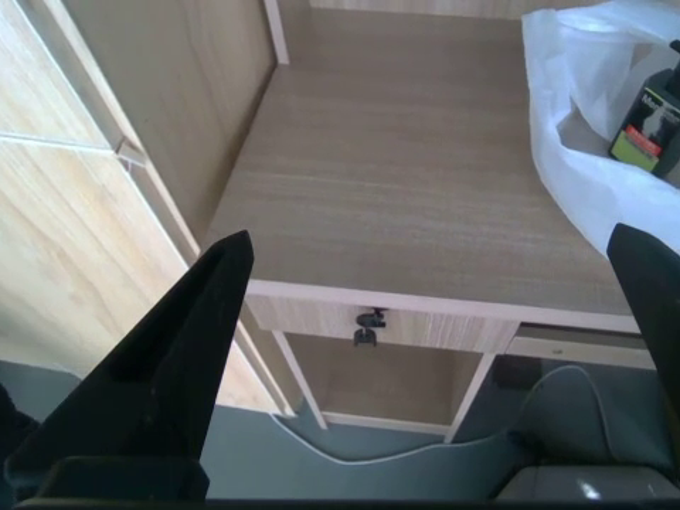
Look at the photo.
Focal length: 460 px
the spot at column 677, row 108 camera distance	16 inches
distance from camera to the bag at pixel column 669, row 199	12 inches
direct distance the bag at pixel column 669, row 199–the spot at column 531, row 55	6 inches
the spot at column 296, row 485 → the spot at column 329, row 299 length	28 inches
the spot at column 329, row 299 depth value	17 inches
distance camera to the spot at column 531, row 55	15 inches
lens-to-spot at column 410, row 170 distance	19 inches
